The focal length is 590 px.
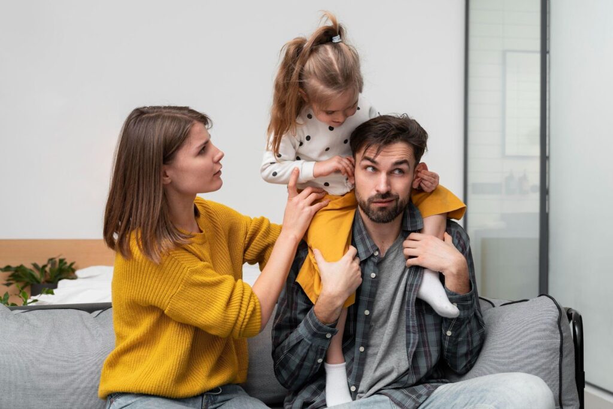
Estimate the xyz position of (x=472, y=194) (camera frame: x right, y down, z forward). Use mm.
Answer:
(1259, -77, 4508)

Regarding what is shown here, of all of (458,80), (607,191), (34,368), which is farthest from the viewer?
(458,80)

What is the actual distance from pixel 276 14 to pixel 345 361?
3398mm

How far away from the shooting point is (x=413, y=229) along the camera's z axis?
72.9 inches

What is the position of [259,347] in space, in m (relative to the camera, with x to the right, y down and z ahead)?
(-0.15, 0.46, 1.90)

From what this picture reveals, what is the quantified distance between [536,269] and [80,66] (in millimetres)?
3443

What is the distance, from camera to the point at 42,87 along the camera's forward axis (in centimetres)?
436

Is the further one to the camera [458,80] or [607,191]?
[458,80]

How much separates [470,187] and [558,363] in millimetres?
3031

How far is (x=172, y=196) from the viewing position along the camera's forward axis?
1622 millimetres

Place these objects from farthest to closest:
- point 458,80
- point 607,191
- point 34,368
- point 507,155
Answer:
point 458,80
point 507,155
point 607,191
point 34,368

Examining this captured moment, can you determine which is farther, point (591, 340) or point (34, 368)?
point (591, 340)

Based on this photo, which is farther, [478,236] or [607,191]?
[478,236]

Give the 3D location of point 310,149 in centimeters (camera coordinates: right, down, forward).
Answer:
(1, -18, 199)

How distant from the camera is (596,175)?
9.56ft

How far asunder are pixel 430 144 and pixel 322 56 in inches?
118

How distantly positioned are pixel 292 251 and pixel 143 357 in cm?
48

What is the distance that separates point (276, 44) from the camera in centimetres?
454

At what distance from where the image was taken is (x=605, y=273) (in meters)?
2.84

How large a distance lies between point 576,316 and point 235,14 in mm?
3556

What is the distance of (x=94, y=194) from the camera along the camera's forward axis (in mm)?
4457

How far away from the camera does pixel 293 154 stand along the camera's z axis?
1.99 meters

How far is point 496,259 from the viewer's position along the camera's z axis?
13.3 ft
